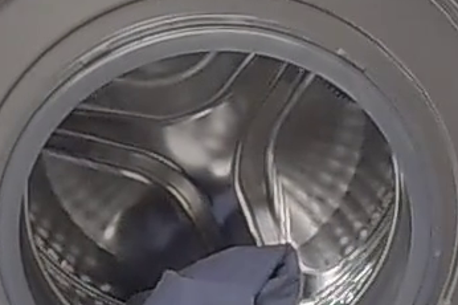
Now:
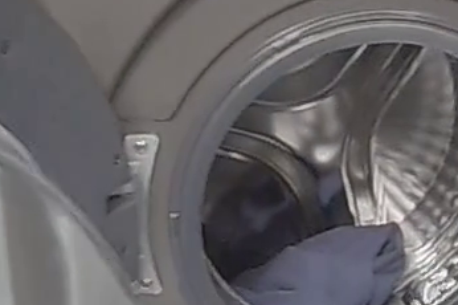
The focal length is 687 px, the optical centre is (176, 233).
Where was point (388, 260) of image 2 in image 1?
[281, 284]
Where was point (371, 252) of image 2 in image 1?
[261, 276]
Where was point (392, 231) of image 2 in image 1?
[287, 253]
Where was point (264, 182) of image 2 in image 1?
[163, 198]
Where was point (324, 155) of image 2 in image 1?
[221, 170]
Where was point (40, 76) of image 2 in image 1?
out of view
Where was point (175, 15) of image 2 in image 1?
out of view
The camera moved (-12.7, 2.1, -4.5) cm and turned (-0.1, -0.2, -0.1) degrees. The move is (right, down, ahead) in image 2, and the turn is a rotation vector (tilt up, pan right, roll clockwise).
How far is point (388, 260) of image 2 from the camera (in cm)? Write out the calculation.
Match in image 1: (281, 284)
Lens distortion: too large to triangulate
Depth ≈ 75.7 cm
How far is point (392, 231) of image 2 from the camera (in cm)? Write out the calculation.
Match in image 1: (287, 253)
Lens distortion: too large to triangulate
Depth ≈ 76.1 cm
